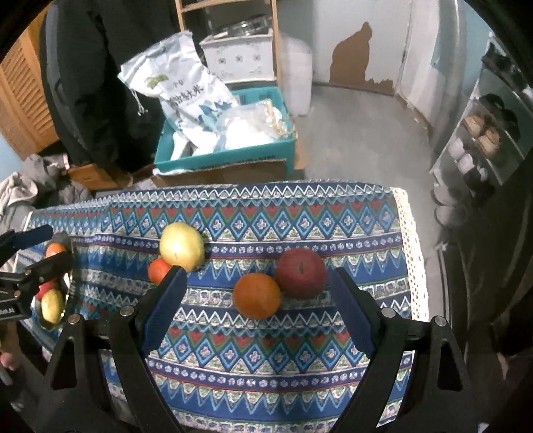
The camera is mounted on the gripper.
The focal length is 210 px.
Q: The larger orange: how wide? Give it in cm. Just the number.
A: 6.4
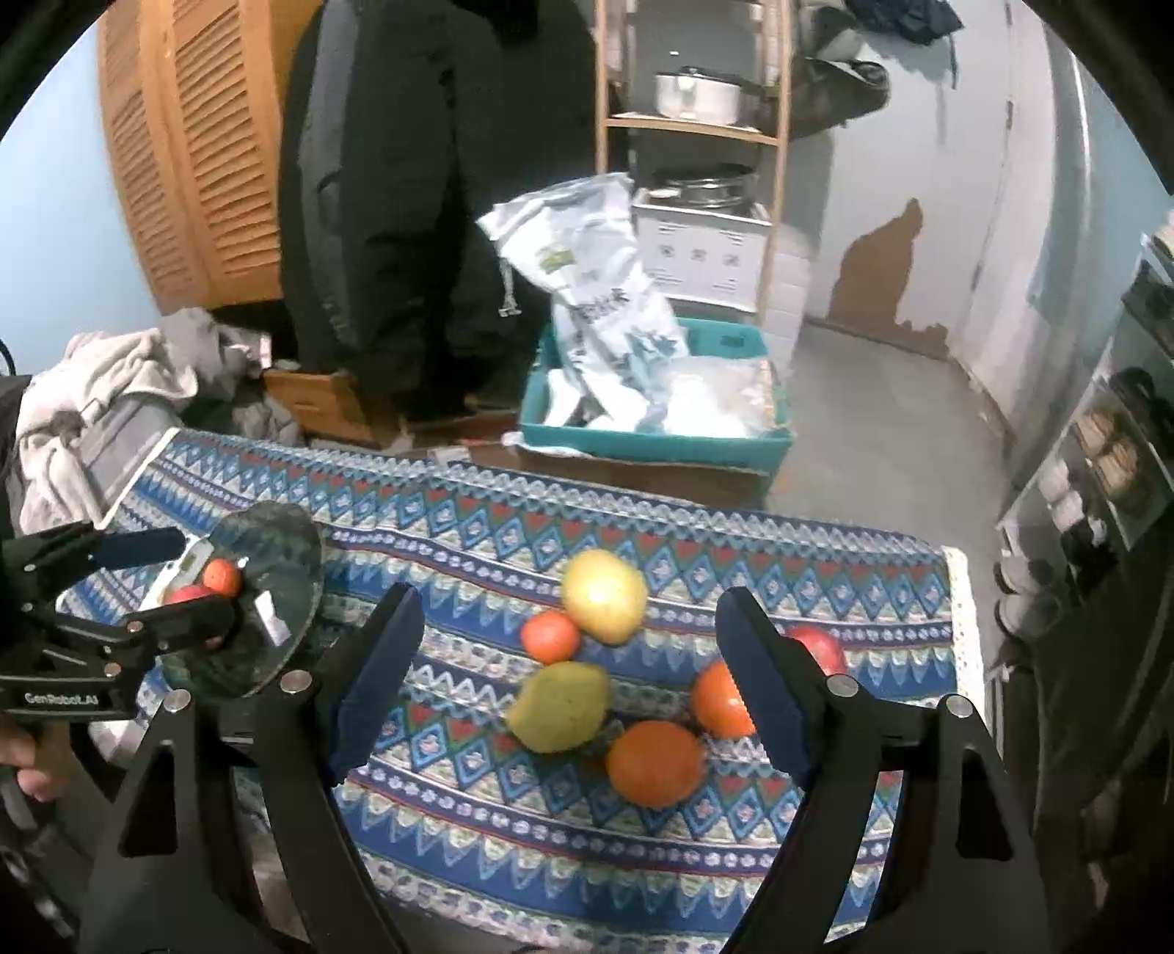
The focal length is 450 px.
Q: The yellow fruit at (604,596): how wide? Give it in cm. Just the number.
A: 7.3
